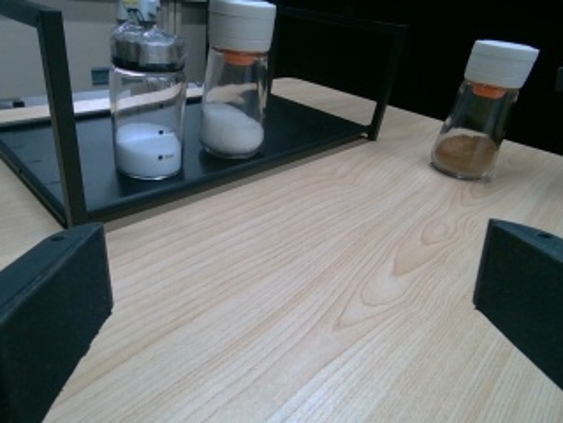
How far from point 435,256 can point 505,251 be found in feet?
0.80

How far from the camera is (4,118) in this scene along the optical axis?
0.43 m

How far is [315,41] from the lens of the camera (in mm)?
1149

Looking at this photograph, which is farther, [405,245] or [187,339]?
[405,245]

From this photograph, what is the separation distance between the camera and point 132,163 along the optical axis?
0.33 meters

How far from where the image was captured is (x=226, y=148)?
1.273 ft

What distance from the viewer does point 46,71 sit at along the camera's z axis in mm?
202

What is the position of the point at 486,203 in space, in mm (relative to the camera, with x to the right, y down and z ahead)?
(216, -8, 420)

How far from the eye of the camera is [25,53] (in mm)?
1326

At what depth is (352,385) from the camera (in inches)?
7.83

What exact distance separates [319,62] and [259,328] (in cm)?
107.4

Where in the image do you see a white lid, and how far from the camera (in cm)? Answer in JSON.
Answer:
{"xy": [502, 64], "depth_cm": 39.2}

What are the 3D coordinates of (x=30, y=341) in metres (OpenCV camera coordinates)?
(-0.041, 0.021, 0.059)

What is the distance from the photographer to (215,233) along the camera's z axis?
298mm

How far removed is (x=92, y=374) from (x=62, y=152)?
0.13m

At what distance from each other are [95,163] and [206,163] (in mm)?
105

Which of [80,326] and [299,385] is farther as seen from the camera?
[299,385]

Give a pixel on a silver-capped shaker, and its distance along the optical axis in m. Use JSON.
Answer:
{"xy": [146, 101], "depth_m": 0.302}

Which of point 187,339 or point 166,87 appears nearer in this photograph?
point 187,339
